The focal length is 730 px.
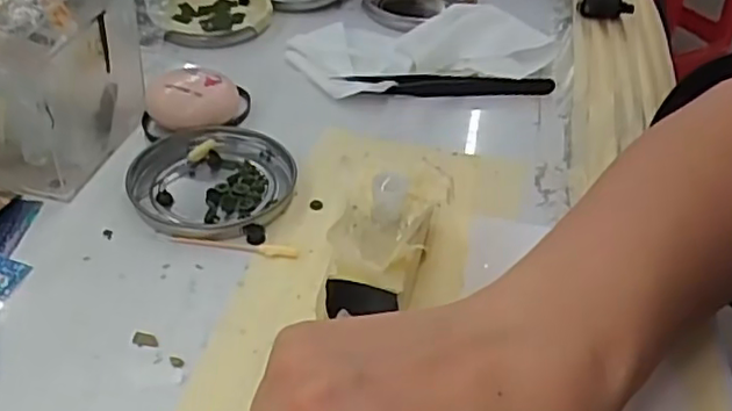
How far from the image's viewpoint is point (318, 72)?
442 mm

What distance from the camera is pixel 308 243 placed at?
12.87 inches

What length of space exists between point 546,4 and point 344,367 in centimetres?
44.8

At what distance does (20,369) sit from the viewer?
10.43 inches

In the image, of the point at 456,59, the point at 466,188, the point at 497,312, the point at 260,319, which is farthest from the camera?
the point at 456,59

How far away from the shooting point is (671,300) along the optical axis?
8.72 inches

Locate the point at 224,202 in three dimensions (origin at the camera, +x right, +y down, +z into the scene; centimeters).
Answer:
(-6.7, -0.1, 34.4)

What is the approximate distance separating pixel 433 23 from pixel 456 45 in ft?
0.092

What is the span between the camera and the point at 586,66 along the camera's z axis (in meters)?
0.457

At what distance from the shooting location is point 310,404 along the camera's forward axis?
0.157 meters

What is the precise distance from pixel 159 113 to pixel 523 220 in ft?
0.638

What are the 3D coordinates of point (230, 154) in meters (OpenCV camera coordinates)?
(-0.070, -0.026, 0.376)

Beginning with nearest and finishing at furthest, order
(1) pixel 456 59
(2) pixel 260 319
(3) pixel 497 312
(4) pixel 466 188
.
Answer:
(3) pixel 497 312, (2) pixel 260 319, (4) pixel 466 188, (1) pixel 456 59

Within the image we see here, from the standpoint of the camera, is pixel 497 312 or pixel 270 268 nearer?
pixel 497 312

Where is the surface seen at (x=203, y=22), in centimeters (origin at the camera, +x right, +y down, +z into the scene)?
(-11.0, -12.4, 49.6)

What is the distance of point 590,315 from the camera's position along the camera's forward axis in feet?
0.670

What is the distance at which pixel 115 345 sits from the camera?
0.917ft

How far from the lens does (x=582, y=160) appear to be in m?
0.390

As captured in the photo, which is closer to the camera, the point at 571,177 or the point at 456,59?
the point at 571,177

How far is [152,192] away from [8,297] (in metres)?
0.084

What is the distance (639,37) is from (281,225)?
0.288 m

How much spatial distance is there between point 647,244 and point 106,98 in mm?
263

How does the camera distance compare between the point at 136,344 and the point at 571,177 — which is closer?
the point at 136,344
